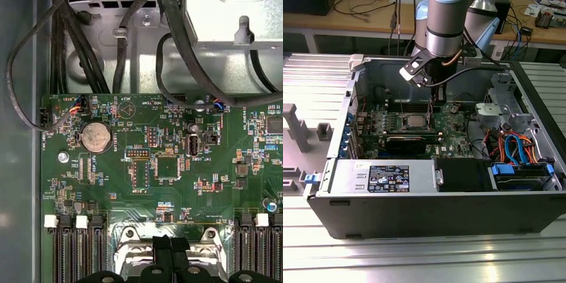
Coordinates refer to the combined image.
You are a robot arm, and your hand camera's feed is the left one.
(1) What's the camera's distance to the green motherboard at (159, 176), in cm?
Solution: Roughly 20.4 centimeters
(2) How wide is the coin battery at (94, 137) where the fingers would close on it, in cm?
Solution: Roughly 2.2 centimeters
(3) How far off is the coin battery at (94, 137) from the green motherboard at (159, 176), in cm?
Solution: Roughly 5.2 centimeters
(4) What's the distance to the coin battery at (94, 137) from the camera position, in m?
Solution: Roughly 0.199 meters
